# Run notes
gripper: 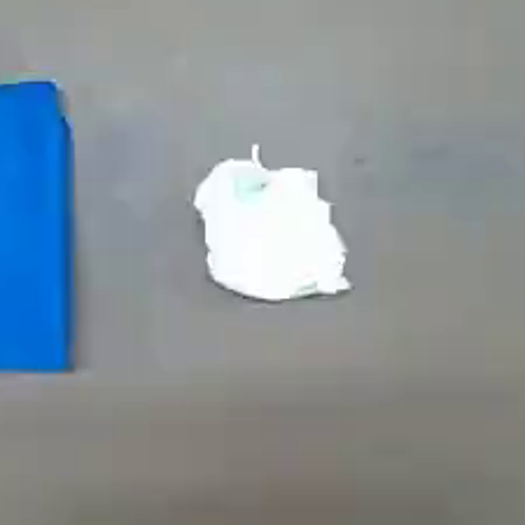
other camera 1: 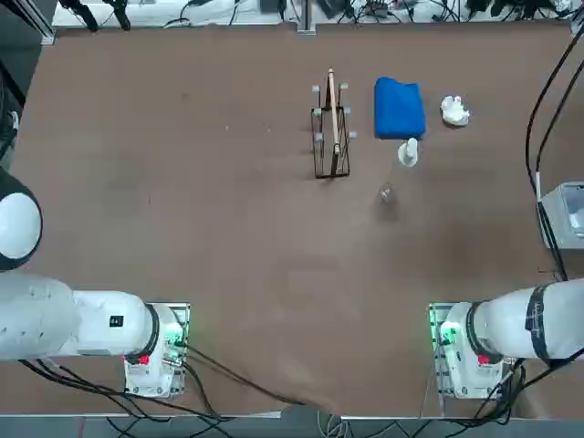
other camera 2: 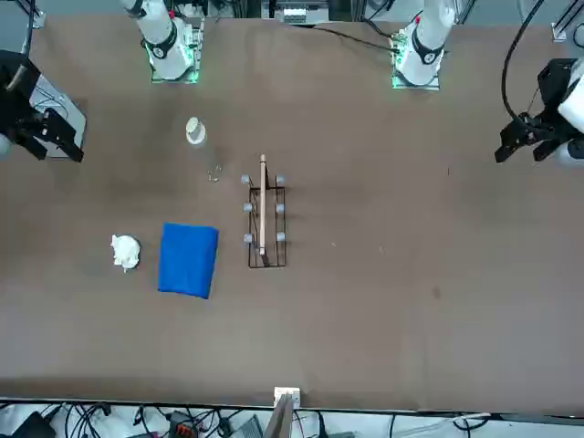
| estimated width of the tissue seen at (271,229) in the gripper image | 82 millimeters. |
